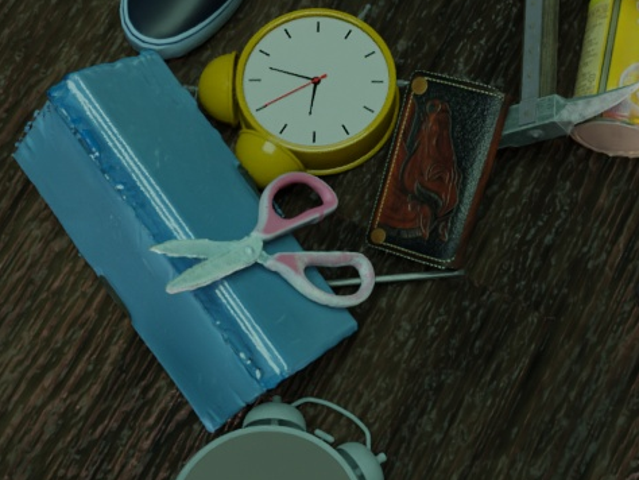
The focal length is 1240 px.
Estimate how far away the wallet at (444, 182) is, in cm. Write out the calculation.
Endpoints: (463, 79), (410, 260)
Real span ≈ 12.5 cm
Span in pixels = √((463 - 410)² + (260 - 79)²) = 189 px
Depth = focal length × real span / span in pixels = 1240 × 12.5 / 189 = 82.0 cm
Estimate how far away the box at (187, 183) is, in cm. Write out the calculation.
Endpoints: (66, 76), (286, 380)
Real span ≈ 24.2 cm
Span in pixels = √((286 - 66)² + (380 - 76)²) = 375 px
Depth = focal length × real span / span in pixels = 1240 × 24.2 / 375 = 80.0 cm
